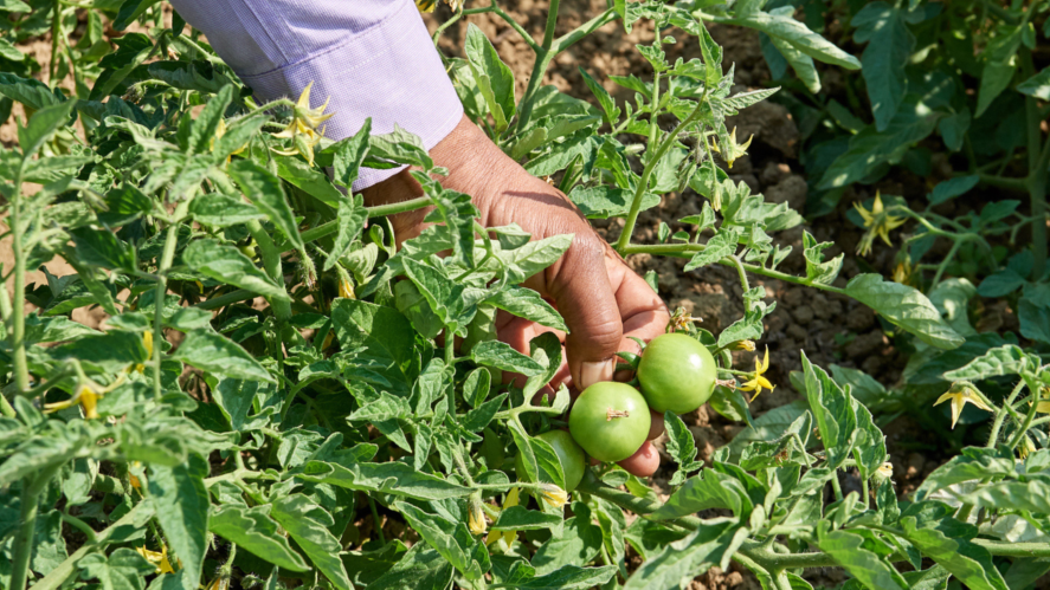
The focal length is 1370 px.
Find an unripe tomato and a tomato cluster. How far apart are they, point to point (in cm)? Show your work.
Unripe tomato: pixel (676, 374), depth: about 65.9 cm
Tomato cluster: pixel (630, 406), depth: about 64.8 cm
Offset across the image: about 2.7 cm
Depth offset = 65.9 - 64.8 = 1.1 cm
Straight-line distance = sqrt(offset across the image^2 + depth offset^2) = sqrt(2.7^2 + 1.1^2) = 2.9 cm
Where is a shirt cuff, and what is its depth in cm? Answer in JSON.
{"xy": [374, 84], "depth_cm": 65.8}
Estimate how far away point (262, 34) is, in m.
0.64
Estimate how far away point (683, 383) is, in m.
0.66
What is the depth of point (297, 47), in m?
0.64
